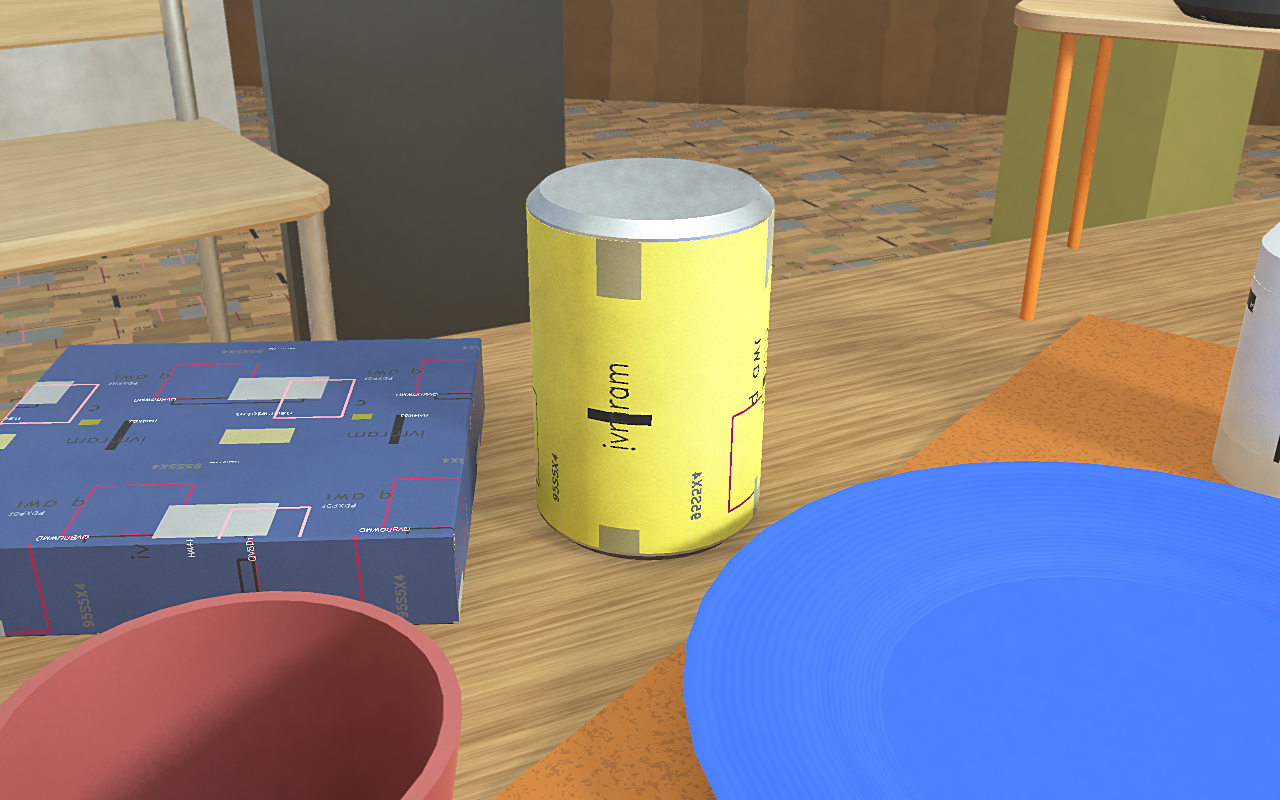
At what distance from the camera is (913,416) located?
0.48 metres

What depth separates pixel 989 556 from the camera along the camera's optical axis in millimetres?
377

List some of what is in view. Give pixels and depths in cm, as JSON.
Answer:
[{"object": "box", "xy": [239, 478], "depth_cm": 37.5}]

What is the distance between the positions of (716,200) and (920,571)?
0.12 m

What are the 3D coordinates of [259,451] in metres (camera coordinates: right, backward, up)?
(-0.118, -0.390, -0.016)

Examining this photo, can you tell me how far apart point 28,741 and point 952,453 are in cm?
32.6

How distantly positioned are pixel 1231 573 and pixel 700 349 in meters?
0.17

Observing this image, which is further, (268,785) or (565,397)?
(565,397)

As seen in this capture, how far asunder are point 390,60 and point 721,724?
60.57 inches

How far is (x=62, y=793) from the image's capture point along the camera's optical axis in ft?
0.70

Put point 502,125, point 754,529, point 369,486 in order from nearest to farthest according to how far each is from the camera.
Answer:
1. point 369,486
2. point 754,529
3. point 502,125

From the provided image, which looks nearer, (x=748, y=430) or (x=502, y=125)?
(x=748, y=430)

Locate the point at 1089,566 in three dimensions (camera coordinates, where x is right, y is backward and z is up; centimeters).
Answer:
(13.4, -37.6, -5.0)

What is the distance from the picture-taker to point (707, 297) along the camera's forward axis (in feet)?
1.16

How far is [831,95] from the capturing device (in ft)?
12.22

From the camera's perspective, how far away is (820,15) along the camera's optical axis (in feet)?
11.92

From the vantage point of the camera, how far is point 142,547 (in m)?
0.34

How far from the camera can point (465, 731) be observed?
0.32 m
